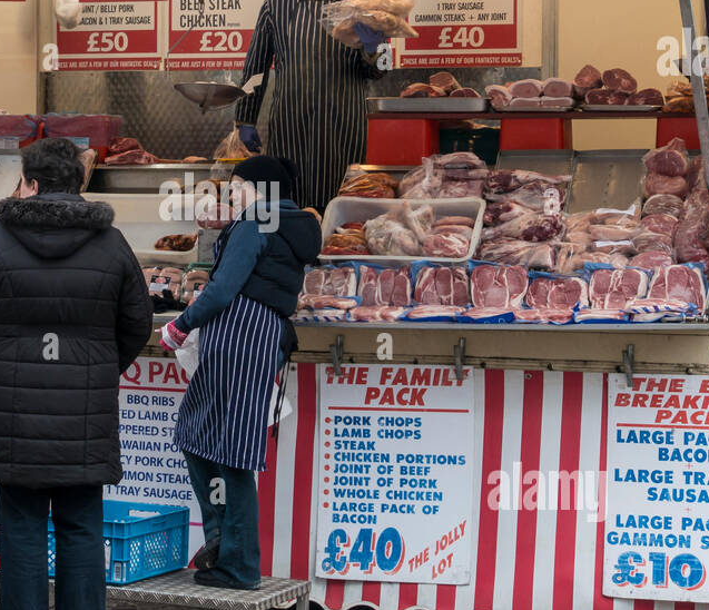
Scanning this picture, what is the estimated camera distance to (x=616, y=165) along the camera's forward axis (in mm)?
8057

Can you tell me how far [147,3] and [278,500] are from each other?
378cm

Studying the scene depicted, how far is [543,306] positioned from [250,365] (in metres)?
1.36

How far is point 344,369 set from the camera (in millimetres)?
7204

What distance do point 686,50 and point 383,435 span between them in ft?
7.07

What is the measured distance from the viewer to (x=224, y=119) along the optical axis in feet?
33.4

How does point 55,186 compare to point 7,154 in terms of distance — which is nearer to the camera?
point 55,186

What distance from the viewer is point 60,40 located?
10046mm

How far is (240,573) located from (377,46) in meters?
2.74

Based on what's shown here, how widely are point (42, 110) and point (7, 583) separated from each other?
5257mm

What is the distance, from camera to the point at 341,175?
27.2 ft

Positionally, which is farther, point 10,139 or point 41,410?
point 10,139

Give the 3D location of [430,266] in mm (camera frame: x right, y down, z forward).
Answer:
(342, -176, 7121)

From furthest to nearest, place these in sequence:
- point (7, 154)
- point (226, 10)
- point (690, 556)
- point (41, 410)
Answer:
point (226, 10)
point (7, 154)
point (690, 556)
point (41, 410)

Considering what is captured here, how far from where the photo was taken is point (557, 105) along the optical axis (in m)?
8.04

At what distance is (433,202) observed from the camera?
7534 millimetres

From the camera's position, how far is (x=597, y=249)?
7.18 meters

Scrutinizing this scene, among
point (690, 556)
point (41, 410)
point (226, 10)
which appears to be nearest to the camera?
point (41, 410)

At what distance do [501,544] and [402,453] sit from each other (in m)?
0.60

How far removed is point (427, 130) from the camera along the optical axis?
8274 millimetres

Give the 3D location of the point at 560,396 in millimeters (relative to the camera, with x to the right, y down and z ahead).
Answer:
(912, 407, 7033)

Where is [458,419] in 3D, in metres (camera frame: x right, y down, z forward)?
(0.46, 0.51, 7.10)

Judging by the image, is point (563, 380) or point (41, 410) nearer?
point (41, 410)
